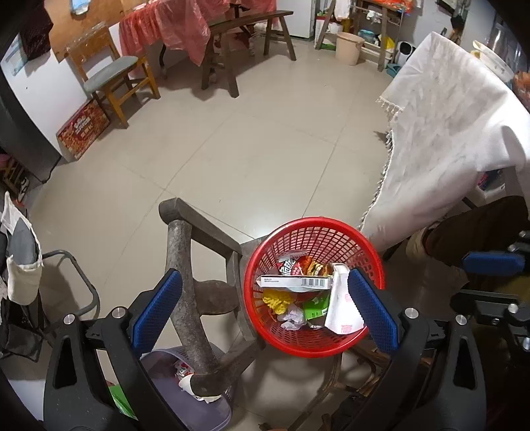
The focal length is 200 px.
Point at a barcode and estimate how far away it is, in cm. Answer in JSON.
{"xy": [306, 281], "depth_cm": 27.6}
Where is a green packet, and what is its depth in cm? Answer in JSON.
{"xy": [315, 307], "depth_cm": 29.6}
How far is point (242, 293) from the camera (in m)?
0.372
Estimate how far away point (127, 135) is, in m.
1.067
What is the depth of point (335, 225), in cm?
30.1
